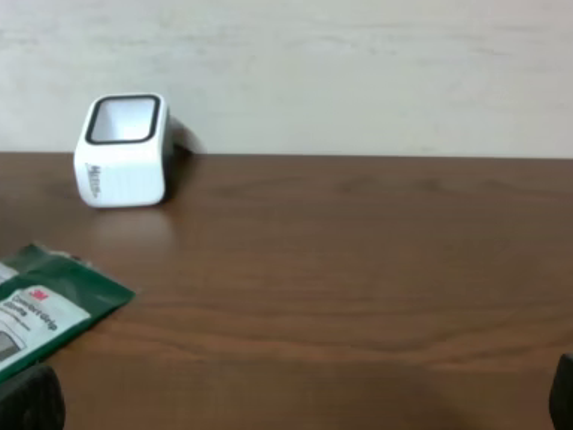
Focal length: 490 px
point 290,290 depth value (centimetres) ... 38.2
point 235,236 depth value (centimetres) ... 45.3
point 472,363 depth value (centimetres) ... 30.9
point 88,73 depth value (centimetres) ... 58.8
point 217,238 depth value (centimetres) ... 45.2
